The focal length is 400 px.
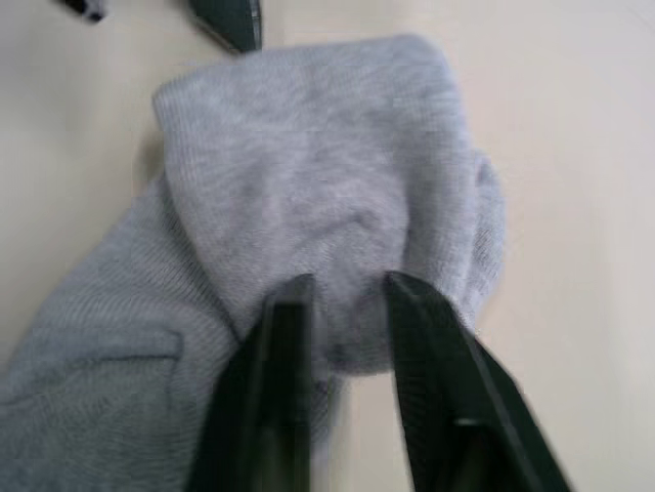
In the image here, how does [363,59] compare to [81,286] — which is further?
[363,59]

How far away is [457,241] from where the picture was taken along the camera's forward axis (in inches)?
4.24

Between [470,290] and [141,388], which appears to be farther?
[470,290]

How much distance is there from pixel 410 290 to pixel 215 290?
0.150ft

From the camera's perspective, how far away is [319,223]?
10.6 centimetres

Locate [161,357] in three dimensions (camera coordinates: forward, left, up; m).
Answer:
(0.091, 0.038, -0.026)

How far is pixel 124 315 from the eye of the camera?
0.299 feet

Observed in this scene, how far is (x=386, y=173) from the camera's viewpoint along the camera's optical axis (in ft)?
0.370

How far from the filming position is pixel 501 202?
0.122 m

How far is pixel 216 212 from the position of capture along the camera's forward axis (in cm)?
9.7

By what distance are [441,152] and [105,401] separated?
0.102 m

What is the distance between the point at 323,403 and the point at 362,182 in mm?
59

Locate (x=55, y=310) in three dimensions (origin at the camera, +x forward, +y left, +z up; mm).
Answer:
(89, 61, -15)

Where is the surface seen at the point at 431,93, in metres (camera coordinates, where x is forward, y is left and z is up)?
(0.114, -0.030, 0.043)

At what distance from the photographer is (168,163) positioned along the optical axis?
0.101 meters

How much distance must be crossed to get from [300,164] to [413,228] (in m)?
0.036

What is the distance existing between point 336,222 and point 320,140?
2.5cm

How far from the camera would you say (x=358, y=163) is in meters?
0.113

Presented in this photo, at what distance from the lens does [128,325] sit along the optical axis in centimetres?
9.0

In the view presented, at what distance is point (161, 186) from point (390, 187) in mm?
63

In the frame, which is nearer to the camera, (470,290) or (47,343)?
(47,343)
